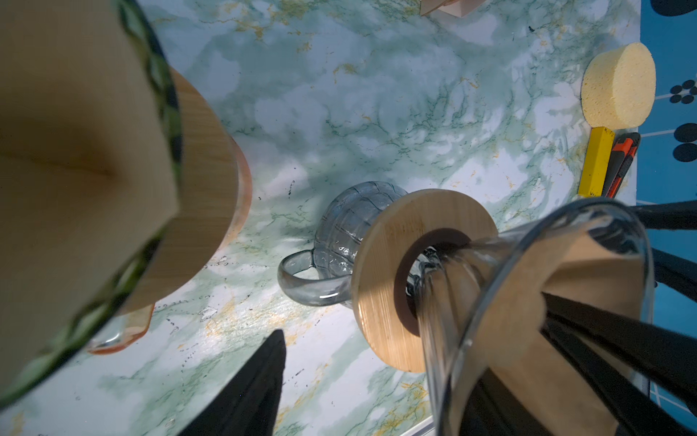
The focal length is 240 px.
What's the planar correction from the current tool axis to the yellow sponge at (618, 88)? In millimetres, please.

326 to the right, 69 up

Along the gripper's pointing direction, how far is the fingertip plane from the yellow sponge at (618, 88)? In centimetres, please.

26.9

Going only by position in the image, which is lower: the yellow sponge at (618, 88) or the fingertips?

the fingertips

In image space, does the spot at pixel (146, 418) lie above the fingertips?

no

